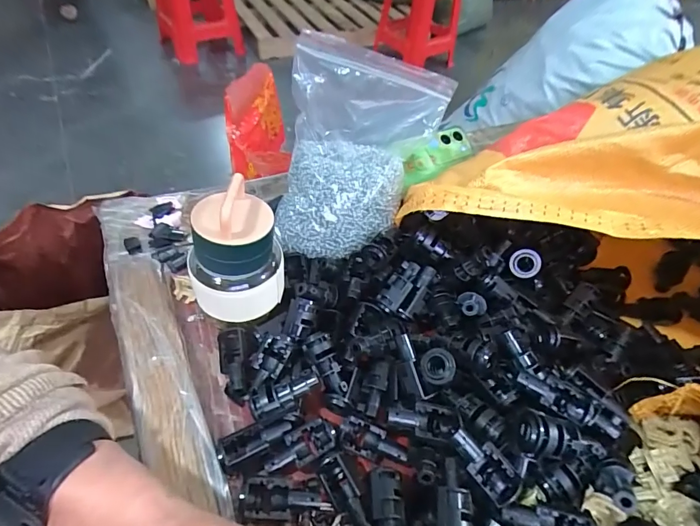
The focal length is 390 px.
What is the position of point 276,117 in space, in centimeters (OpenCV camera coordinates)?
(-15.1, -30.0, 81.3)

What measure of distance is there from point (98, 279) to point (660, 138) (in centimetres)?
87.9

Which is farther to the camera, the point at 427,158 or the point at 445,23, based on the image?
the point at 445,23

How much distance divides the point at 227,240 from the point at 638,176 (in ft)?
1.08

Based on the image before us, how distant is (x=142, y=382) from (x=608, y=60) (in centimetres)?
98.9

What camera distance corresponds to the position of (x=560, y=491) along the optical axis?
0.886 feet

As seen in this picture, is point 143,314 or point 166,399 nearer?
point 166,399

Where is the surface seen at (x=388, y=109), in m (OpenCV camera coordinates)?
(0.039, -0.157, 0.402)

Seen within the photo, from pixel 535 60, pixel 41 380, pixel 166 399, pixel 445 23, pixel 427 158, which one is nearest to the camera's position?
pixel 41 380

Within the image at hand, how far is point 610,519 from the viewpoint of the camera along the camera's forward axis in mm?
265

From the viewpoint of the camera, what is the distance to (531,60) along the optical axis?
0.90m

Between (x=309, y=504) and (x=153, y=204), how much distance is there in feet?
1.10

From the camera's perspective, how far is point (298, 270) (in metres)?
0.39

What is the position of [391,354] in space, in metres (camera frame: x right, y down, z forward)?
(0.035, 0.076, 0.331)

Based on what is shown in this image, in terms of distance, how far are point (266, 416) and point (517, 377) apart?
188mm

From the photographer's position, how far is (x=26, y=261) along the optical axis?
661mm

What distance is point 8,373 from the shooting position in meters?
0.23

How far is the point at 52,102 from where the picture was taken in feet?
6.49

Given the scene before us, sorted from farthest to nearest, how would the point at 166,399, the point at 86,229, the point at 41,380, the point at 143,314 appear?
1. the point at 86,229
2. the point at 143,314
3. the point at 166,399
4. the point at 41,380

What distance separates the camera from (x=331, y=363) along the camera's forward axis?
0.31 meters

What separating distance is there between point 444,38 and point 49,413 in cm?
246.9

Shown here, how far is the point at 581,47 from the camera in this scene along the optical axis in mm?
798

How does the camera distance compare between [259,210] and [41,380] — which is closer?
[41,380]
